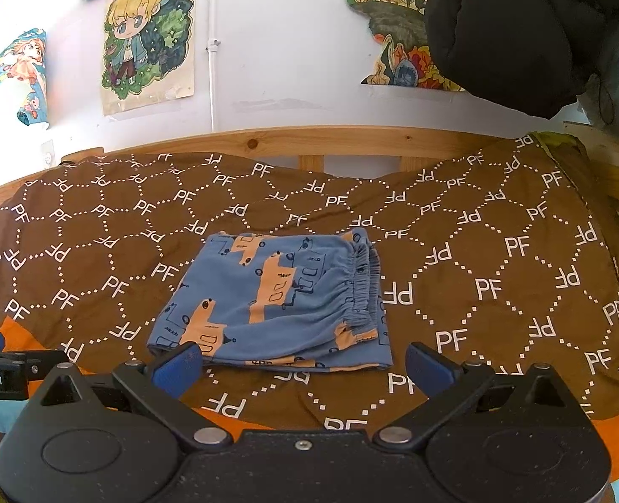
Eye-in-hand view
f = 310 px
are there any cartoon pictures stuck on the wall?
yes, there are
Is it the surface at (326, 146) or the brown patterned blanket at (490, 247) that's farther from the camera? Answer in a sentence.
Depth comparison of the surface at (326, 146) and the brown patterned blanket at (490, 247): the farther is the surface at (326, 146).
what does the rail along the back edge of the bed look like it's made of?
light-colored wood
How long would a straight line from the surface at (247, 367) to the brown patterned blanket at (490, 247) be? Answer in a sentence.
The surface at (247, 367) and the brown patterned blanket at (490, 247) are 28.7 cm apart.
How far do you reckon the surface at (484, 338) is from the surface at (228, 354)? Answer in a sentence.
The vector from the surface at (484, 338) to the surface at (228, 354) has a length of 23.8 cm.
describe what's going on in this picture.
a folded blue garment with an orange print and a gathered waistband is lying on a brown cover with white letters and dotted lines. two black gripper fingers reach in from the bottom. behind it there's a wooden rail and a pale wall with colorful pictures, and something dark and puffy hangs in the top right.
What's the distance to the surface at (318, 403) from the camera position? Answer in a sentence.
Judging by eye, the surface at (318, 403) is 23.6 cm from the camera.
